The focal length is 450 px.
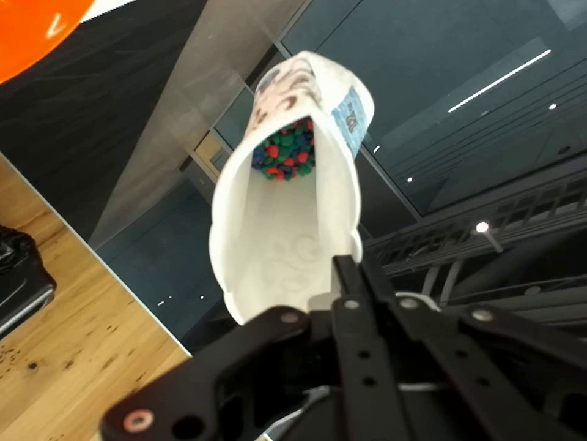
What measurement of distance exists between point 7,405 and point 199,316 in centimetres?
404.7

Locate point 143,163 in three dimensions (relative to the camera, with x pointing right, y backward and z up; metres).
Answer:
(-1.368, -4.034, 0.515)

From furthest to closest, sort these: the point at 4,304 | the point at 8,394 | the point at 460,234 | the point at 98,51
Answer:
the point at 460,234
the point at 98,51
the point at 8,394
the point at 4,304

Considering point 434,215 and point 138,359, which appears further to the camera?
point 434,215

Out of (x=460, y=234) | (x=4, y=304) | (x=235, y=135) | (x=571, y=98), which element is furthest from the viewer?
(x=235, y=135)

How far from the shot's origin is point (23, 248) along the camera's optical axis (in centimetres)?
128.9

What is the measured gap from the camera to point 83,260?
1.584 meters

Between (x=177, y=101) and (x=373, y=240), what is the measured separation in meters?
2.548

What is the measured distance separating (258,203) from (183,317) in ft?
17.596

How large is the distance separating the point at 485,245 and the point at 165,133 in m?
2.660

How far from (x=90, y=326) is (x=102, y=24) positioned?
1.236 meters

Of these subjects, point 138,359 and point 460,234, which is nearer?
point 138,359

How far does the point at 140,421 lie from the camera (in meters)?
0.082

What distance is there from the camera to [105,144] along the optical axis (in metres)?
2.958

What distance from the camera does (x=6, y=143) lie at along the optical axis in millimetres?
2029

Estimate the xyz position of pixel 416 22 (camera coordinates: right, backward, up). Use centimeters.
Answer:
(85.2, -317.1, 137.6)

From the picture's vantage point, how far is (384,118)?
3849mm

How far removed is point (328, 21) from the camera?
352.3 centimetres

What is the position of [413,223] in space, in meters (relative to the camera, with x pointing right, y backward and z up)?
(1.172, -4.433, -0.027)

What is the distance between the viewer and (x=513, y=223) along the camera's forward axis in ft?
10.097

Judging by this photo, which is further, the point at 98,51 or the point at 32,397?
the point at 98,51

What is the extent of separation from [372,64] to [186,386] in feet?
12.307

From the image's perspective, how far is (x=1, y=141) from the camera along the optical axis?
6.510ft
